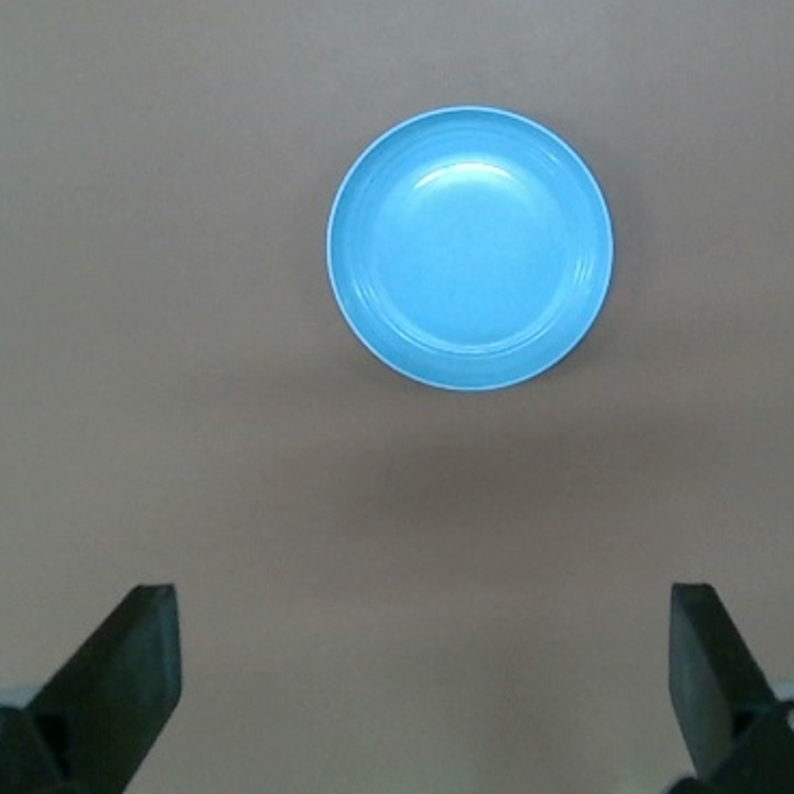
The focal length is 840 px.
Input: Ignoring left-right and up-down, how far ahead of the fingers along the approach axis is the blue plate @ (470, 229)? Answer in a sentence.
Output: The approach-axis offset between the TCP and the blue plate @ (470, 229) is 43.1 cm.
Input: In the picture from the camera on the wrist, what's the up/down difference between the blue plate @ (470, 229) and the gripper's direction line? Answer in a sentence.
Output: To bring the jaws onto the blue plate @ (470, 229) vertically in the wrist view, the gripper should travel 6.5 cm up.
